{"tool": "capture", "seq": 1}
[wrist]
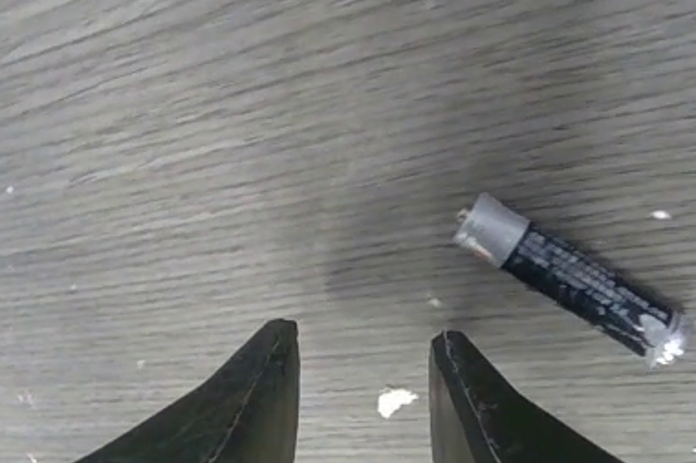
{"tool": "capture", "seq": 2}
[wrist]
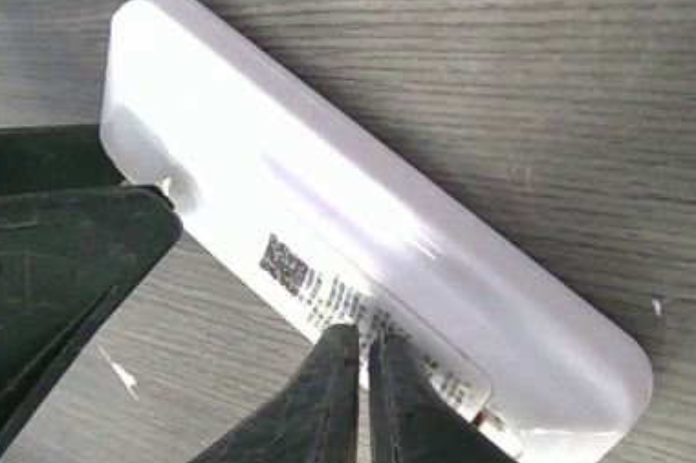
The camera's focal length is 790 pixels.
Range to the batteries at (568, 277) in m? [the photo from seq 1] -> 0.137 m or so.
